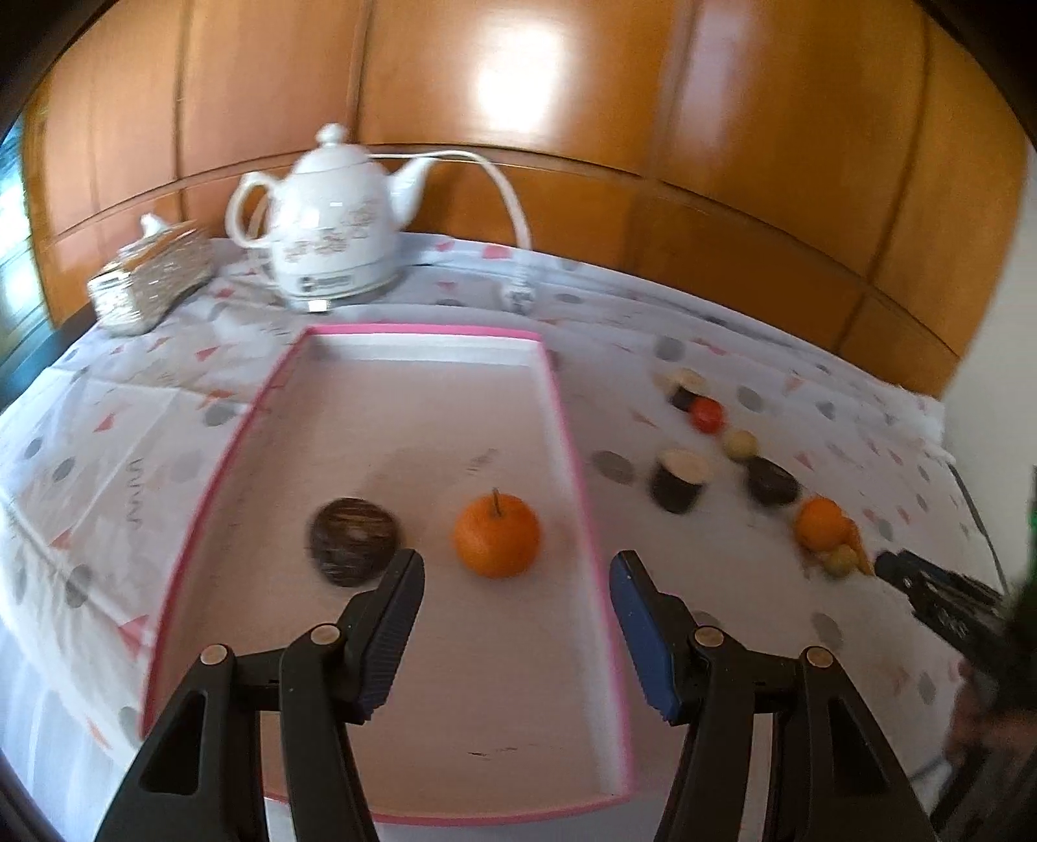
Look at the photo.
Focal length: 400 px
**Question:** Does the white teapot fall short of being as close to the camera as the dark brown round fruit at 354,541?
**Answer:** yes

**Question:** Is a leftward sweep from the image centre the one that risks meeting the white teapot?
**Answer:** yes

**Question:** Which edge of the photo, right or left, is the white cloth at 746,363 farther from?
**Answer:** left

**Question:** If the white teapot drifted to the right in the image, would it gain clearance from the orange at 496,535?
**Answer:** no

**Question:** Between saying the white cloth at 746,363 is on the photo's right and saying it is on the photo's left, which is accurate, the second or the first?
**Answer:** the first

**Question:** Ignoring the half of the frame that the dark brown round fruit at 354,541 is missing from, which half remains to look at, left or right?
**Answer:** left

